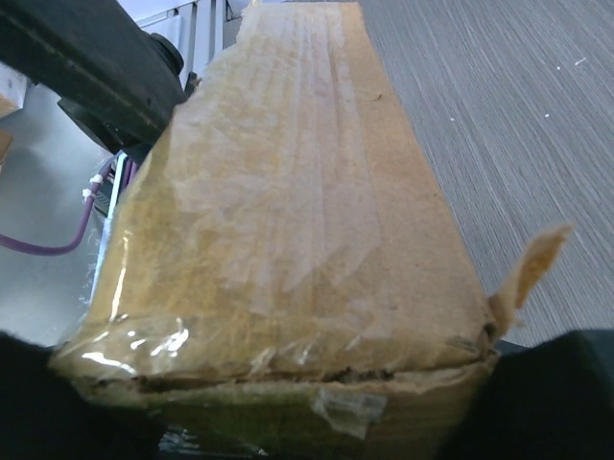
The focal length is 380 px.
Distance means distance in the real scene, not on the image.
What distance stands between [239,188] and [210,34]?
515 mm

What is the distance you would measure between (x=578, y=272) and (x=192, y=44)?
49.7cm

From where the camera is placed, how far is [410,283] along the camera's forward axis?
0.051 m

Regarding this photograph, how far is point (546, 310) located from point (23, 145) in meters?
0.598

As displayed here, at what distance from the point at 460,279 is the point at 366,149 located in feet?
0.111

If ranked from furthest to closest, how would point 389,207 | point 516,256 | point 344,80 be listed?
point 516,256, point 344,80, point 389,207

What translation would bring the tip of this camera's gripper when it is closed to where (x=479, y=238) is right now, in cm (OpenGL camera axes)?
(12.6, 1.2, -12.0)

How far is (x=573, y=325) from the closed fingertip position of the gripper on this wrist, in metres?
0.187

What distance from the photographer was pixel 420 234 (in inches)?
2.30

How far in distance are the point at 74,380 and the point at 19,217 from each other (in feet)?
1.613

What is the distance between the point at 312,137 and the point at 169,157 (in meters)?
0.028

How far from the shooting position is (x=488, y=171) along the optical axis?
29.3 centimetres

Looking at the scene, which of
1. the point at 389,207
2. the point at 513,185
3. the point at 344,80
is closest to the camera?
the point at 389,207

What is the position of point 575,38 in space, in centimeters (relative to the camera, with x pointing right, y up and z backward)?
(23.9, 17.1, -33.3)

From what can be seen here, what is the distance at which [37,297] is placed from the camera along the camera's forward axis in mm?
349

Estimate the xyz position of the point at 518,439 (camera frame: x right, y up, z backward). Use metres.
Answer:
(0.016, -0.016, -0.029)

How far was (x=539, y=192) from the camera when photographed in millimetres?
274

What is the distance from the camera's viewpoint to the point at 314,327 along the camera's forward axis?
4.6 cm

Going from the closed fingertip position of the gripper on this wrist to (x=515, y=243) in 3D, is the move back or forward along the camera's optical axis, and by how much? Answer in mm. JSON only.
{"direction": "forward", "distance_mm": 111}

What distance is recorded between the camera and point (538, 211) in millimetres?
267

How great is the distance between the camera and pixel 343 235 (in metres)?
0.057

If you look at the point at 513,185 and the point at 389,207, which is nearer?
the point at 389,207

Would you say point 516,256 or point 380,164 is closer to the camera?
point 380,164

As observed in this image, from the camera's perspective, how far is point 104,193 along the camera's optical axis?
0.398 m

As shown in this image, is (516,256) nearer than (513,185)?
Yes

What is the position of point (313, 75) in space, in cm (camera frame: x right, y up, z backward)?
(0.1, 4.2, -10.3)

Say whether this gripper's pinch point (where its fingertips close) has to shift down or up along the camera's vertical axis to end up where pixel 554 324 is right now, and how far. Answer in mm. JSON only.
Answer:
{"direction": "down", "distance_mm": 41}
